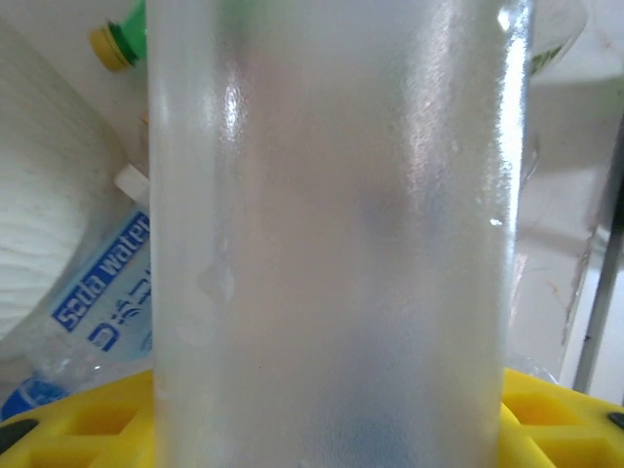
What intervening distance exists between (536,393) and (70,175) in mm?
232

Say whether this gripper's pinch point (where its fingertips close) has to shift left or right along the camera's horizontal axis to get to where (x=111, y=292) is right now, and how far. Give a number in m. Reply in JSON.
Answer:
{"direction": "left", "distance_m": 0.112}

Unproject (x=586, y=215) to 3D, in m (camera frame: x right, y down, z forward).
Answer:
(0.188, -0.012, 0.260)

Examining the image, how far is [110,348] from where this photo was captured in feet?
0.681

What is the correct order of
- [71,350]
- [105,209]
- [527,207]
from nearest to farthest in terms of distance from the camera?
[71,350] < [105,209] < [527,207]

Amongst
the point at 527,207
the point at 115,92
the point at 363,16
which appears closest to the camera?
the point at 363,16

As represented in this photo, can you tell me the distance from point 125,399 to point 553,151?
303mm

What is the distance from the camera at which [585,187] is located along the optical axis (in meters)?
0.265

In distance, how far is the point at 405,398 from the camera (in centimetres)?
5.5

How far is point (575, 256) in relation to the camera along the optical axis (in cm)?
25.5

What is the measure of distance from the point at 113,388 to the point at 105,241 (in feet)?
0.554

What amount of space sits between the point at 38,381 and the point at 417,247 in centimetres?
25.5

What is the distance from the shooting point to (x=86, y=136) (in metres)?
0.232

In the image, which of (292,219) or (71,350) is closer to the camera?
(292,219)

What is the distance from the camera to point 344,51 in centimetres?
5.5

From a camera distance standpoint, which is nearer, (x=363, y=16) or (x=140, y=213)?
(x=363, y=16)

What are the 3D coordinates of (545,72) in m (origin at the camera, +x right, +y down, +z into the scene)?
(0.175, -0.121, 0.285)

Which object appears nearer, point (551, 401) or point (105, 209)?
point (551, 401)

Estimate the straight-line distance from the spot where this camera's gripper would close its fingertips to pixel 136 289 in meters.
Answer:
0.153

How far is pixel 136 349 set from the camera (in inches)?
8.79

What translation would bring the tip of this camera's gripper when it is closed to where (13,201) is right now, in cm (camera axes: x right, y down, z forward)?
(-13.8, -4.9, 7.9)

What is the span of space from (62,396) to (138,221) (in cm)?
11.1

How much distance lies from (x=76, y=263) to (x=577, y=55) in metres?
0.377

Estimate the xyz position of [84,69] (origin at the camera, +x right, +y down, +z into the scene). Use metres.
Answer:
(-0.188, -0.135, 0.313)

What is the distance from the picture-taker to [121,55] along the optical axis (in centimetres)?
27.3

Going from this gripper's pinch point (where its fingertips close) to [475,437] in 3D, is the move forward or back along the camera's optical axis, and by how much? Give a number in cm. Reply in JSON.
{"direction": "back", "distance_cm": 3.7}

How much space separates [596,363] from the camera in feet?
0.784
